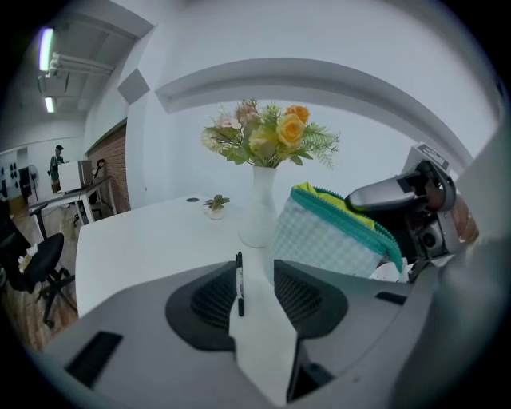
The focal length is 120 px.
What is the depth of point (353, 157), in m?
0.484
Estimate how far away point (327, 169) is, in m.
0.541
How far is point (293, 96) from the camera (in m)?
0.476
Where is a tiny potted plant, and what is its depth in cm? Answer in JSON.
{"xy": [215, 204], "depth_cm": 40.0}
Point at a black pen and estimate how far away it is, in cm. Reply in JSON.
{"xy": [238, 256], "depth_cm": 25.9}
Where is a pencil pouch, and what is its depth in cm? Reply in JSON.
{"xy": [318, 233], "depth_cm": 11.5}
